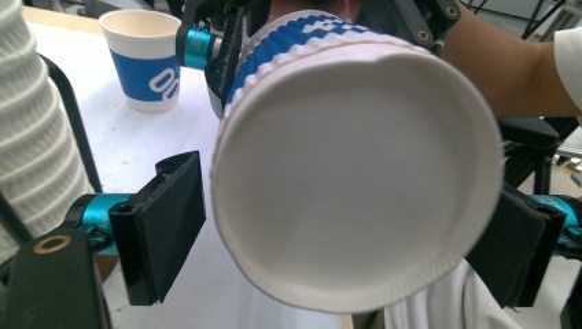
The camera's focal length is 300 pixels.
1. The spot at pixel 295,169 and the spot at pixel 172,195: distance? Report lengths in centimeters. Digits only.
3.5
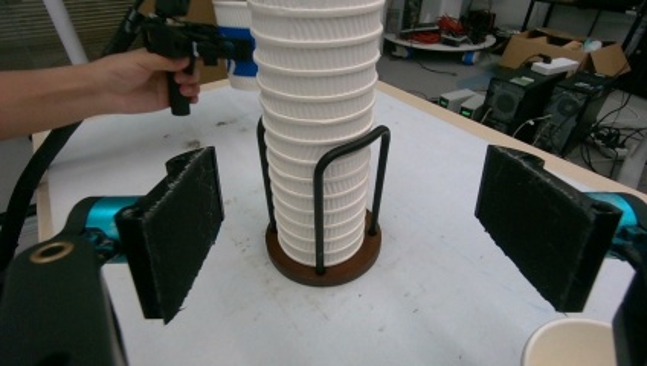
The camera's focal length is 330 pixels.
2. The spot at pixel 551,136 and the spot at pixel 475,151: distance? Report lengths in centimeters. Digits only.
145.2
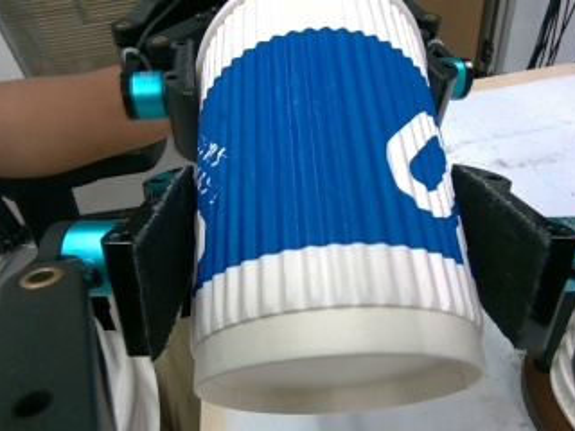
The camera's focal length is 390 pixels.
3. The spot at pixel 419,246 and the spot at pixel 335,331: distance? Report lengths in centimeters. Digits only.
2.3
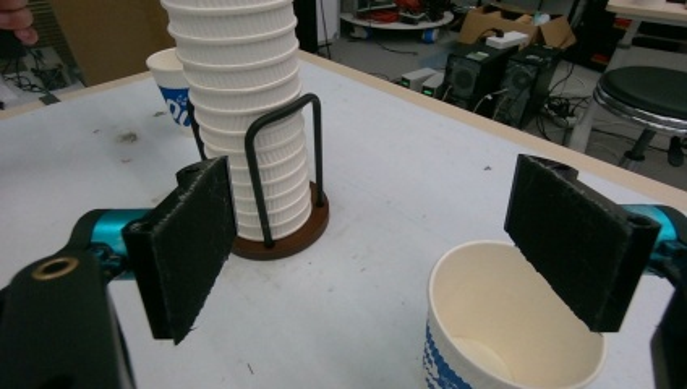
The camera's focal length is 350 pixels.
4. The spot at pixel 446,29 and the spot at pixel 464,239: distance? Report lengths in centimeters. Digits only.
339.8
